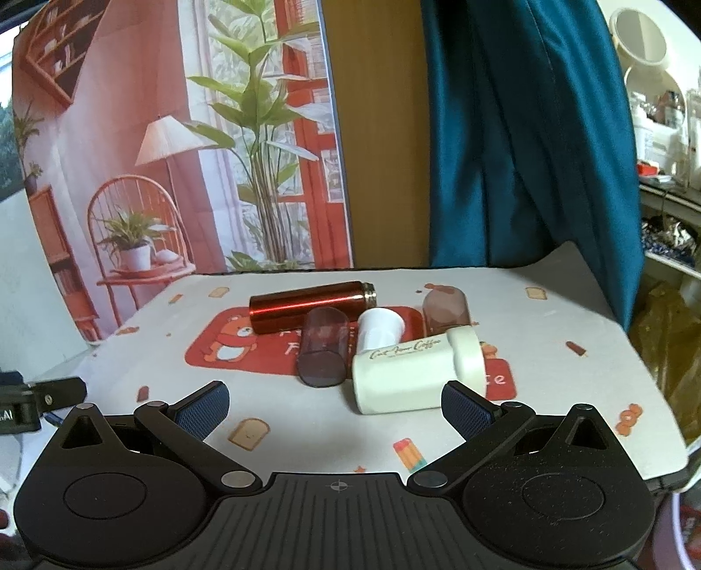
distant one of the point at 430,514, the point at 267,410: The point at 267,410
the point at 430,514 / the point at 304,364 distance: 35.5 cm
distance camera to the point at 421,89: 52.5 cm
distance from camera to the point at 154,152: 79.6 cm
distance from camera to the point at 304,364: 39.4 cm
the point at 527,335 depth value: 44.7 cm
